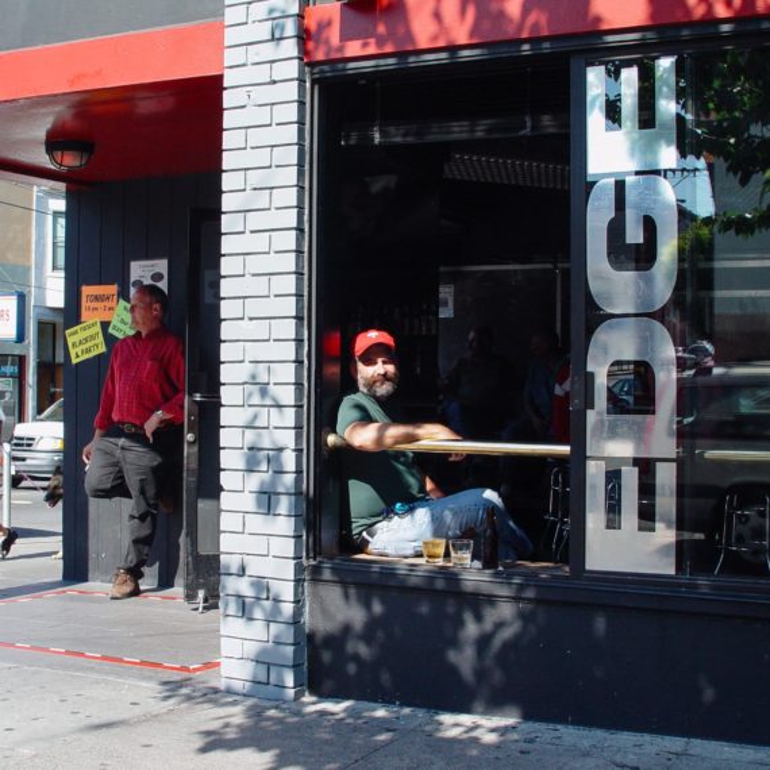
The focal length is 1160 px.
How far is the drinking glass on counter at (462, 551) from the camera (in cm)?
570.3
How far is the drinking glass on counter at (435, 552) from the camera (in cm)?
580.1
